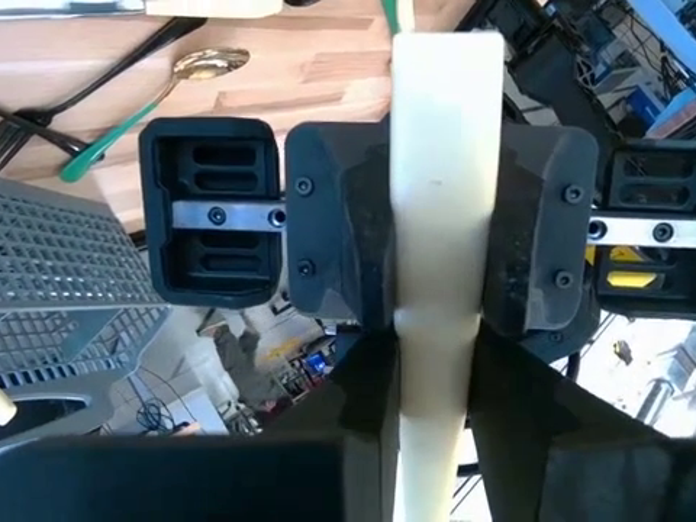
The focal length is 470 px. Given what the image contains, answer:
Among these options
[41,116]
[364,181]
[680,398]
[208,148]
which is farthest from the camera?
[680,398]

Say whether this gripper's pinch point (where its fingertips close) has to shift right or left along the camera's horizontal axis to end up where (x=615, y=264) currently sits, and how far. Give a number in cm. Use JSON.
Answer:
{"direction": "right", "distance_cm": 7.1}

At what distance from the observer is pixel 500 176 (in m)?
0.105

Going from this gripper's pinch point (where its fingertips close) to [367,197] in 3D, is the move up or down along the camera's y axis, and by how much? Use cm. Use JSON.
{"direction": "up", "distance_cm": 3.1}

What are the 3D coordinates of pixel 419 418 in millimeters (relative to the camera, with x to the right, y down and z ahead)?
(15, 33, 99)

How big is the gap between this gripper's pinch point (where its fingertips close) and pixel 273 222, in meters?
0.075

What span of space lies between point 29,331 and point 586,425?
50.3 cm

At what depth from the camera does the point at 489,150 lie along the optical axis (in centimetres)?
8.0

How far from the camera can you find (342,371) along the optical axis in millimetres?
77

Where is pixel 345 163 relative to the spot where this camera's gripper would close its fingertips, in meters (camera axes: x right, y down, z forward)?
(-0.021, -0.042, 0.010)

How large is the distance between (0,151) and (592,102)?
1.855 ft

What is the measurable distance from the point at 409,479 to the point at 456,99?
0.265ft

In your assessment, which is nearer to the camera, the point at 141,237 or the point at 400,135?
the point at 400,135

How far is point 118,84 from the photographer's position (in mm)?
391

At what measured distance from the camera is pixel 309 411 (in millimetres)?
65

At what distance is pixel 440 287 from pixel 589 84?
0.541 metres

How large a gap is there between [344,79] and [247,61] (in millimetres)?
181

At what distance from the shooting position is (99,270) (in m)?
0.439

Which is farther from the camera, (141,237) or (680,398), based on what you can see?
(680,398)

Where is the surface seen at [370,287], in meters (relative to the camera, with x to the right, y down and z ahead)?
(0.004, 0.005, 0.083)

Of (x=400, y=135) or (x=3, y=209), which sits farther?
(x=3, y=209)

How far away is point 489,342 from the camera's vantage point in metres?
0.091

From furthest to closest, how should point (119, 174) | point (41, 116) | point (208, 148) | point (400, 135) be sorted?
point (119, 174)
point (41, 116)
point (208, 148)
point (400, 135)

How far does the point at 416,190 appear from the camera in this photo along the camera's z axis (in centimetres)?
8.4

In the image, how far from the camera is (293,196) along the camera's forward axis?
0.138 metres

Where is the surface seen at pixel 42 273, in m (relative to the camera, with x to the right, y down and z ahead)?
(-0.234, 0.009, 0.383)
